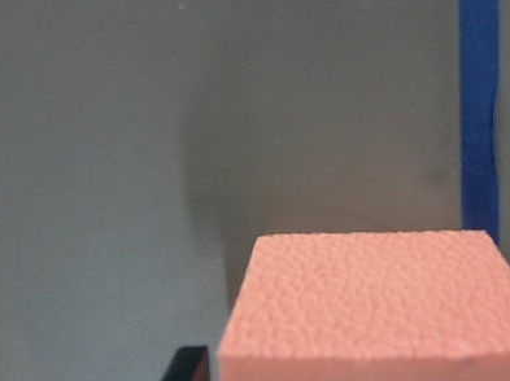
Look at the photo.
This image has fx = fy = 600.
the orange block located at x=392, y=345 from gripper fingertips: 6.0 cm.
